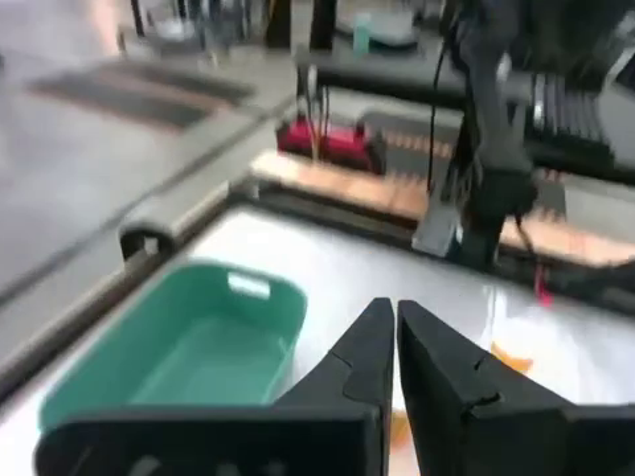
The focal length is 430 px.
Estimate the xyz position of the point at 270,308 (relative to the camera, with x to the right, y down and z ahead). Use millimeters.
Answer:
(-47, 73, 446)

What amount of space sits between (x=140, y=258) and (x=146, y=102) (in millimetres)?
2924

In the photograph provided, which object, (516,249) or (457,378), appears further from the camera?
(516,249)

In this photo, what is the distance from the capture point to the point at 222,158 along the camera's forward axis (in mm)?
2555

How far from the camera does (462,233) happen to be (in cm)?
55.8

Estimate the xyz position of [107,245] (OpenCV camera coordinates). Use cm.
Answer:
(-89.1, 3.2, 191.5)

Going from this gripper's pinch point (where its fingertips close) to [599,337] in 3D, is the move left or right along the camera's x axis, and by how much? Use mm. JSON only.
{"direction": "right", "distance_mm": 315}

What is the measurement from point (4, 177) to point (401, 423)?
2594 mm

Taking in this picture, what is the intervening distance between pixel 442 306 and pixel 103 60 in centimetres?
406.4

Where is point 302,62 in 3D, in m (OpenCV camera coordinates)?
(-0.028, -0.337, 0.833)

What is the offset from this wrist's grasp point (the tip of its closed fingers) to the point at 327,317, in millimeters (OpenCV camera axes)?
(-8, 72, 385)

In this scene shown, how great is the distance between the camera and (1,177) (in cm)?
230.7

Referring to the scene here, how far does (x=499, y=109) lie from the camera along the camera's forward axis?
0.540m

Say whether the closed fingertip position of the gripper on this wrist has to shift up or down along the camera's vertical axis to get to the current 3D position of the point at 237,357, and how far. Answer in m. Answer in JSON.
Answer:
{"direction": "down", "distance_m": 0.102}

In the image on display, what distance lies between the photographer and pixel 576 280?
509mm

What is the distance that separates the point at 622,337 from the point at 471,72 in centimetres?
39.2

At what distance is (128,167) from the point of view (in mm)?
2430

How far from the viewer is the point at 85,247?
1904 millimetres

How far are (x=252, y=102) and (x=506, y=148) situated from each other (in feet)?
9.648

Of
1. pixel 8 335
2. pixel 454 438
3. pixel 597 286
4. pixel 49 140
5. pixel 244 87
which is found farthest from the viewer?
pixel 244 87

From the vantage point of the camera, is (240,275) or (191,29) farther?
(191,29)

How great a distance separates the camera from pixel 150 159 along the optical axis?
251.8 cm

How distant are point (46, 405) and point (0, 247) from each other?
6.331 ft

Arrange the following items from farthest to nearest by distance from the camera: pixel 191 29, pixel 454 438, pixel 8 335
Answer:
pixel 191 29
pixel 8 335
pixel 454 438

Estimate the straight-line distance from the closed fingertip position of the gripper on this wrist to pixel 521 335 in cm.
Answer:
34.7

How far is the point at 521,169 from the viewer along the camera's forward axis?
0.472 meters
